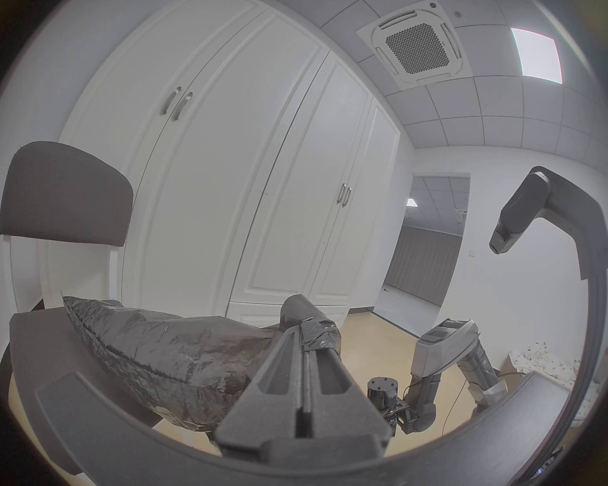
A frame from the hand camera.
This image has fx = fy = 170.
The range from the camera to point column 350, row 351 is 124.3 cm.
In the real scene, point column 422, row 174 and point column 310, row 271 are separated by 266.0 cm, point to point.
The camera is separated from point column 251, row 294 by 65.6 cm.
